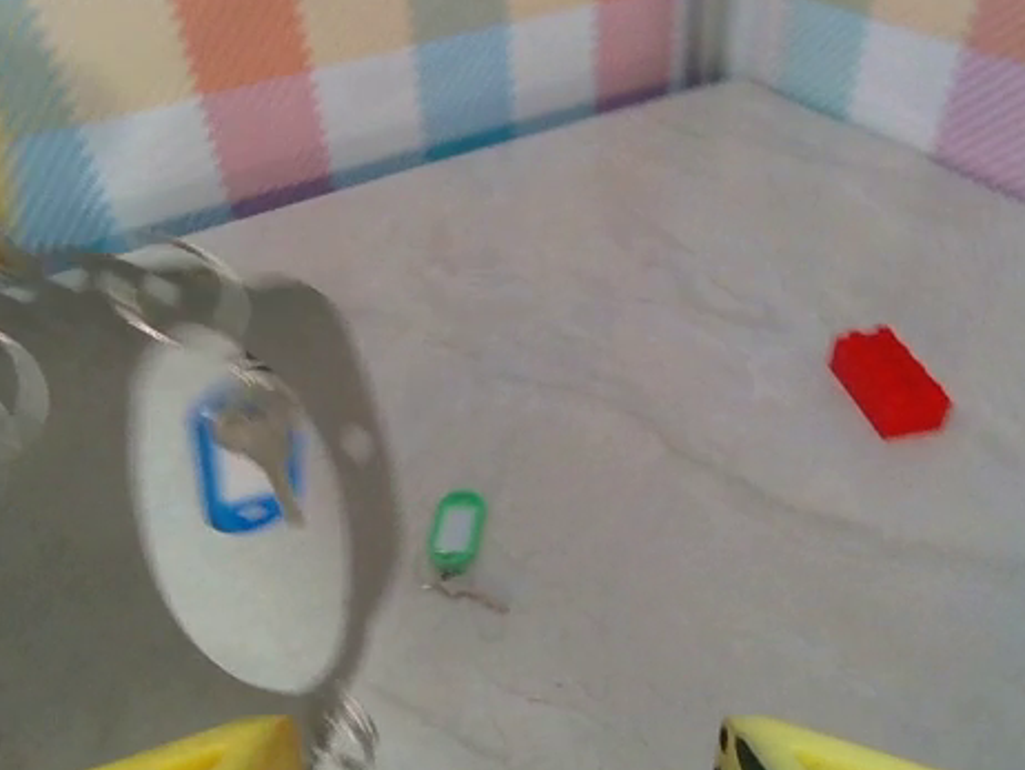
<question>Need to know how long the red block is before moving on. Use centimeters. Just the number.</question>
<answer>6.7</answer>
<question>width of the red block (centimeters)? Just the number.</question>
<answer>3.7</answer>
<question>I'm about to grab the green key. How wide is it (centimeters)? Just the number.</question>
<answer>2.5</answer>
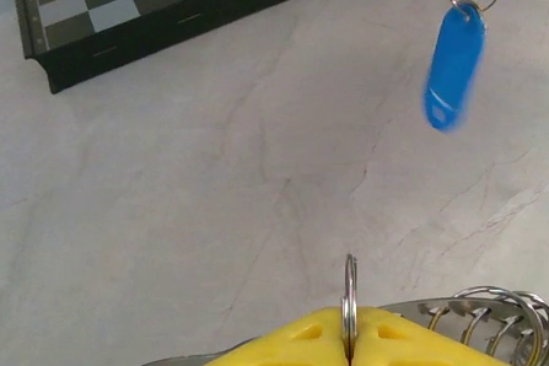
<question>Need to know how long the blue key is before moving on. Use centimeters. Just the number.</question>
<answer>4.8</answer>
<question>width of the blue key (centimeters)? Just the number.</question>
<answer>1.6</answer>
